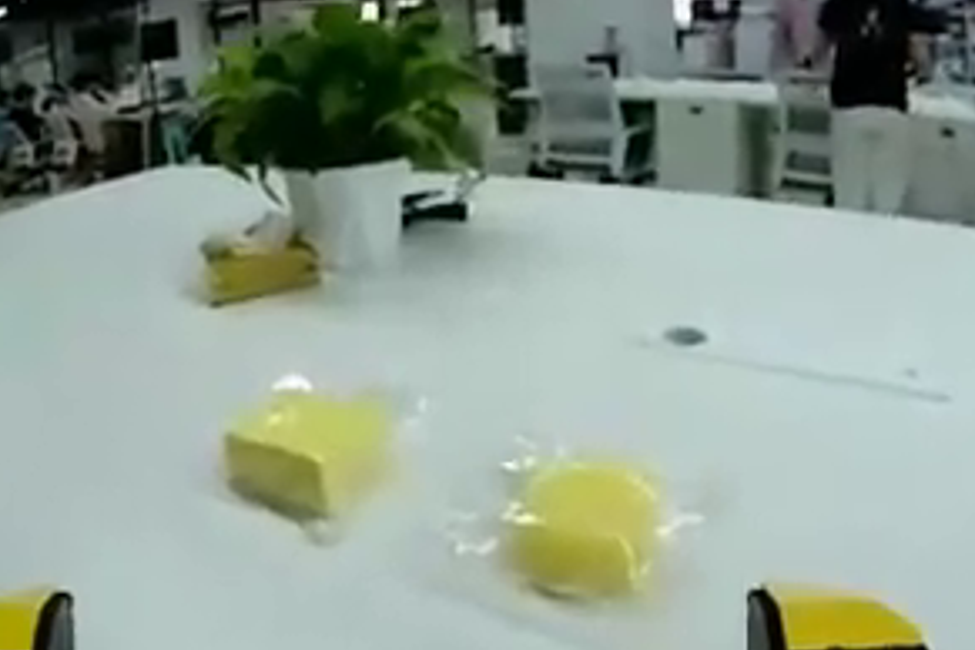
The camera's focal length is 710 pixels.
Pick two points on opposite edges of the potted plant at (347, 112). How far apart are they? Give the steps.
Actual size ≈ 28.3 cm
Endpoints: (284, 180), (438, 17)
Apparent size = √((438 - 284)² + (180 - 17)²) = 224 px
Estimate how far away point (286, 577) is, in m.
0.36
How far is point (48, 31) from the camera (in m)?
5.27
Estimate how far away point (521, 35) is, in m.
5.57
